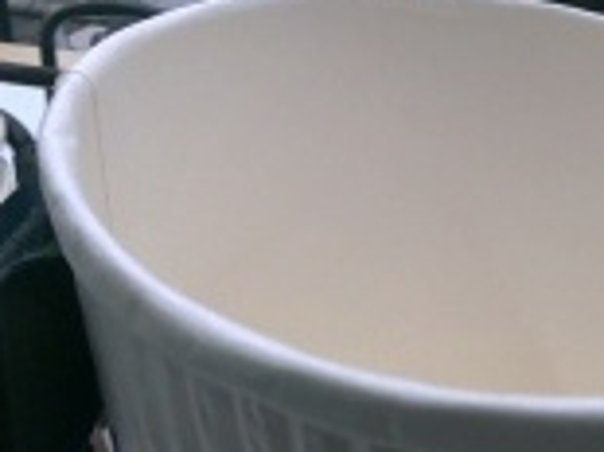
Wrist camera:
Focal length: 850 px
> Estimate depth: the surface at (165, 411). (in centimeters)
6.5 cm.
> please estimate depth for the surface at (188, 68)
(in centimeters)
9.2 cm from the camera.
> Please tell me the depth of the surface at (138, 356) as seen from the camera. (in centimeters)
Looks like 6.5 cm.
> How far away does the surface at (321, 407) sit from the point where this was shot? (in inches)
It's about 2.1 in away.
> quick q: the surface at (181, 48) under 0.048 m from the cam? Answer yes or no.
No
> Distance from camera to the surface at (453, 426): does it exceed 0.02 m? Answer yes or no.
Yes
